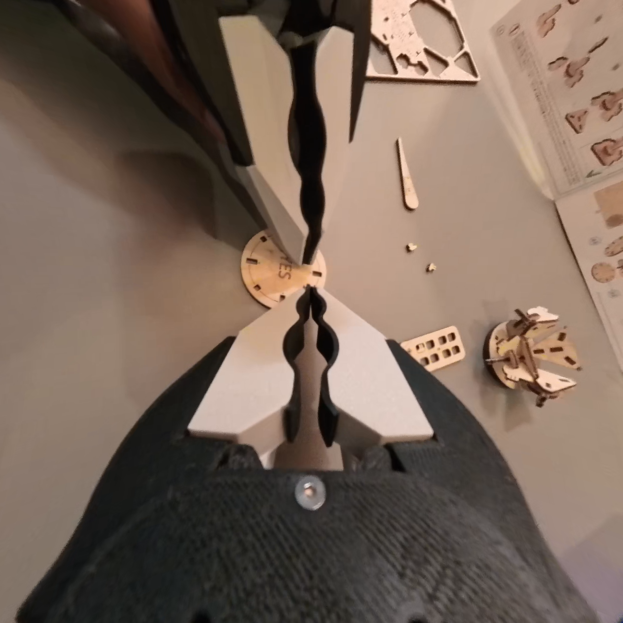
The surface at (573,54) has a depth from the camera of 8.9 in.
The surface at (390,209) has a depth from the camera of 7.8 in.
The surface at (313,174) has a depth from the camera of 5.1 in.
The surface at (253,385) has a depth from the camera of 3.0 in.
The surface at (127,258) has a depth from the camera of 5.3 in.
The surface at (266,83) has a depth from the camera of 3.8 in.
